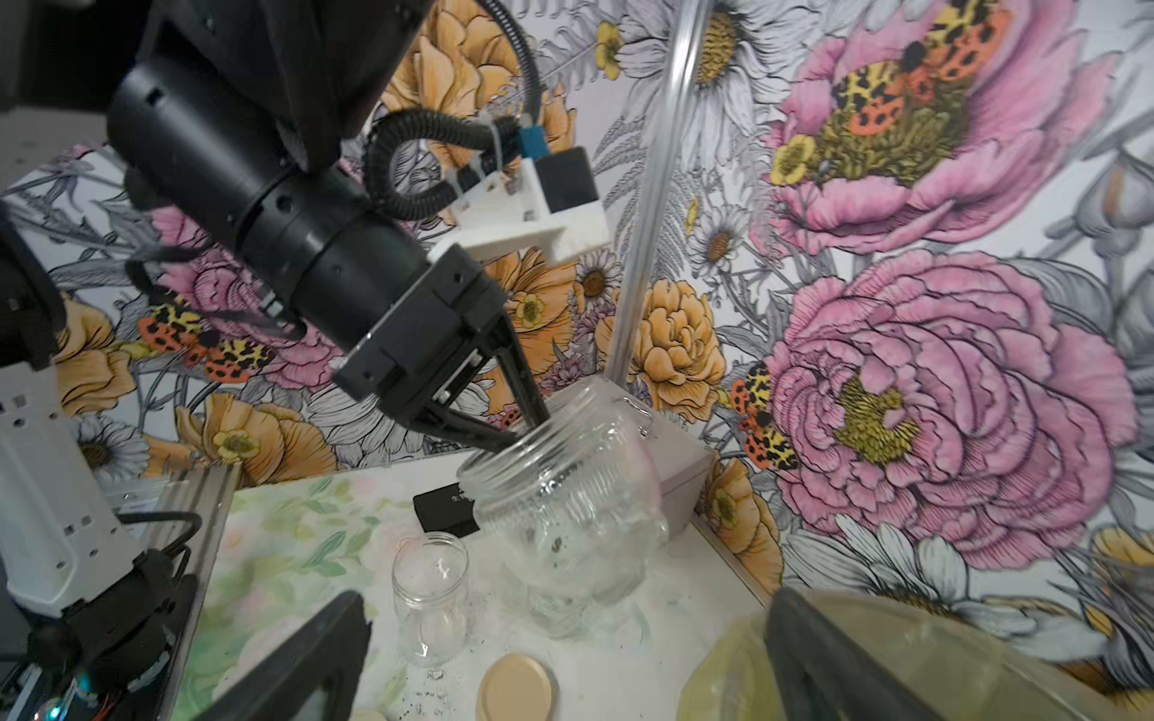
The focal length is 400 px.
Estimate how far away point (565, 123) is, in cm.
65.1
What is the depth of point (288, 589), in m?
0.505
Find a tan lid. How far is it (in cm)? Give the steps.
Pixel: (514, 697)
Edge pixels: (479, 687), (552, 687)
Size in pixels = 552 − 479 = 73 px
True size ≈ 8.0 cm
Depth = focal length × true size / size in pixels = 400 × 8.0 / 73 = 43.8 cm
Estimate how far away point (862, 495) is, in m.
0.511
